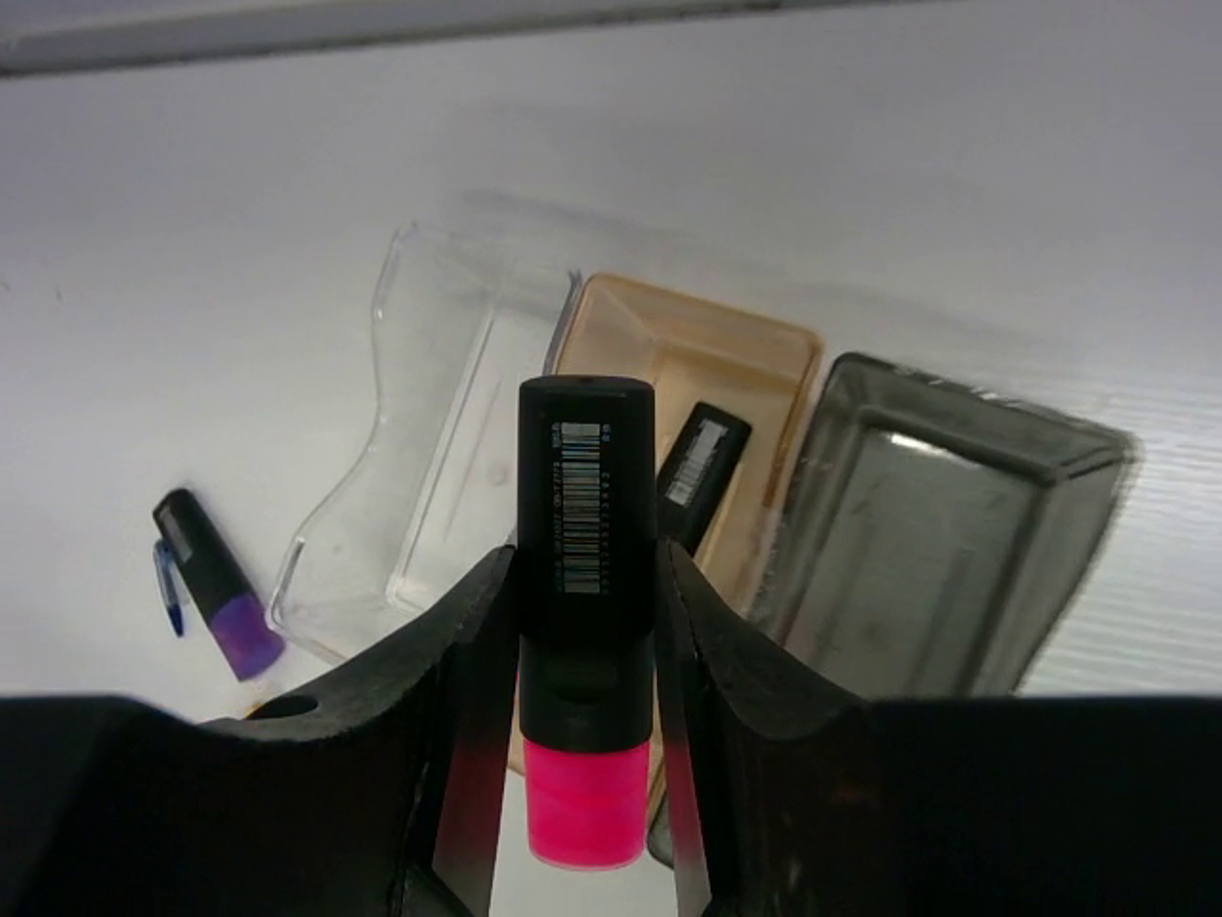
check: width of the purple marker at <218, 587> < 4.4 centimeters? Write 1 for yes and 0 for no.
1
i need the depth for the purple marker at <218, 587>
~35.5 centimeters
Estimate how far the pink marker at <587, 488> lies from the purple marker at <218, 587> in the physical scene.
~29.2 centimeters
